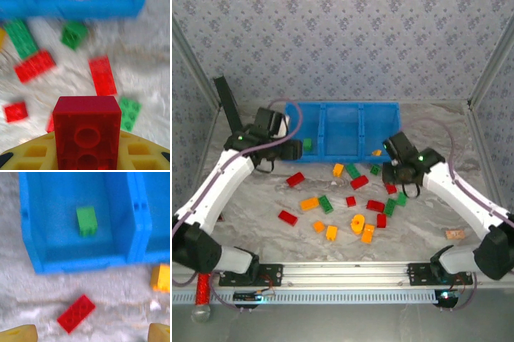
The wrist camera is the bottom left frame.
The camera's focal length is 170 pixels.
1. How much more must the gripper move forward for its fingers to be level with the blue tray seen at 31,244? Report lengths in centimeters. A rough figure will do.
roughly 13 centimeters
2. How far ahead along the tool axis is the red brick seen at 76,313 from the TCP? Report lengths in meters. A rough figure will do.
roughly 0.15 meters
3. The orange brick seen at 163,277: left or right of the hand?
right
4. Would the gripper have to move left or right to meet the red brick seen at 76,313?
left
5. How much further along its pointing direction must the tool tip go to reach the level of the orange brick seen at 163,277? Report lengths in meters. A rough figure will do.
roughly 0.19 meters
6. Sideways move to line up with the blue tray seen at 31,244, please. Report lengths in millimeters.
74 millimeters to the left
